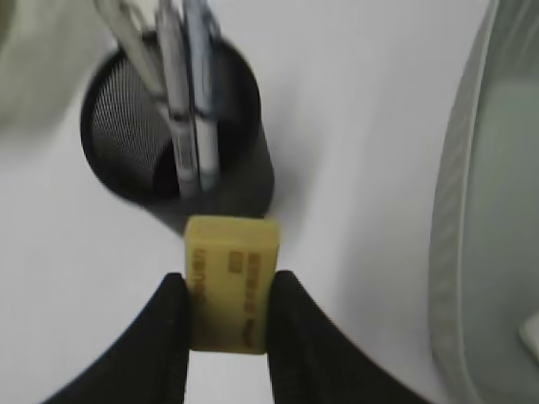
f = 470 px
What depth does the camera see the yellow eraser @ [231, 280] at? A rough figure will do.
10 cm
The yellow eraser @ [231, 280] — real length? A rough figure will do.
3 cm
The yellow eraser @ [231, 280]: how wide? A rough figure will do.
2 cm
